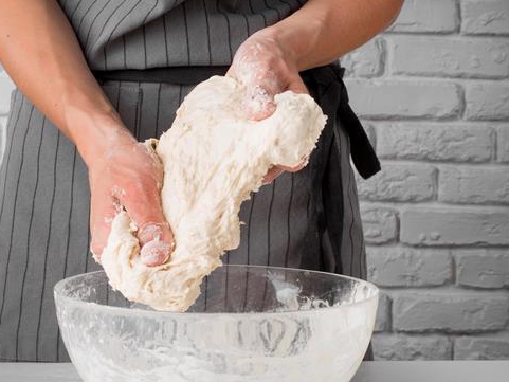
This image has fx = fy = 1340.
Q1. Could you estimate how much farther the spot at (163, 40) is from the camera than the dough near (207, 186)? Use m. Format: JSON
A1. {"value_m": 0.31}

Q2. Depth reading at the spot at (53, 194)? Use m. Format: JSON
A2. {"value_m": 1.63}

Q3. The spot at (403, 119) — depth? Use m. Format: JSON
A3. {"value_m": 2.35}

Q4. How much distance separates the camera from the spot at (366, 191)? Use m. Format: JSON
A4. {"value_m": 2.35}

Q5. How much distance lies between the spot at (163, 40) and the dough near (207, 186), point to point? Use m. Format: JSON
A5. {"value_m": 0.36}

